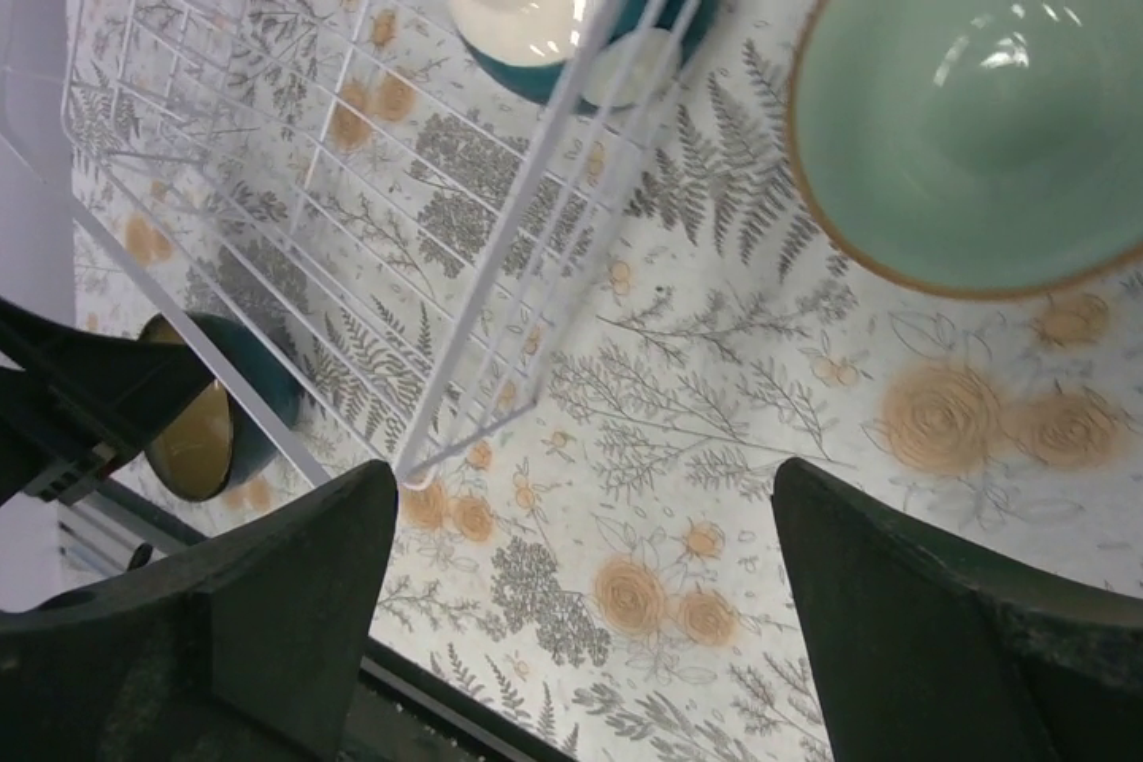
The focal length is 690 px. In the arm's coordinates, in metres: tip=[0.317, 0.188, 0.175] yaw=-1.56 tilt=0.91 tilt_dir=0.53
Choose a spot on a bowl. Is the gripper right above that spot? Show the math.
Bowl: at (1018, 134)
Spot straight below the gripper: (804, 392)
Error right in the image ~ 0.073 m
Error up in the image ~ 0.093 m
Image right, in the arm's axes = (cos(yaw), sin(yaw)) = (cos(-1.56), sin(-1.56)) = (0.011, -1.000)
Image up, in the arm's axes = (-sin(yaw), cos(yaw)) = (1.000, 0.011)
Move = error right * image right + error up * image up = 0.073 * (0.011, -1.000) + 0.093 * (1.000, 0.011) = (0.094, -0.072) m
New position = tip + move = (0.317, 0.188) + (0.094, -0.072) = (0.411, 0.116) m
Distance to move = sqrt(0.094**2 + (-0.072)**2) = 0.118 m
Lined up (within 0.02 m)? 0.118 >= 0.02, so no
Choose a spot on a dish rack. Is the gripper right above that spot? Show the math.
Dish rack: at (265, 226)
Spot straight below the gripper: (804, 392)
Error right in the image ~ -0.371 m
Error up in the image ~ 0.094 m
Image right, in the arm's axes = (cos(yaw), sin(yaw)) = (cos(-1.56), sin(-1.56)) = (0.011, -1.000)
Image up, in the arm's axes = (-sin(yaw), cos(yaw)) = (1.000, 0.011)
Move = error right * image right + error up * image up = -0.371 * (0.011, -1.000) + 0.094 * (1.000, 0.011) = (0.090, 0.372) m
New position = tip + move = (0.317, 0.188) + (0.090, 0.372) = (0.407, 0.560) m
Distance to move = sqrt(0.090**2 + 0.372**2) = 0.383 m
Lined up (within 0.02 m)? 0.383 >= 0.02, so no
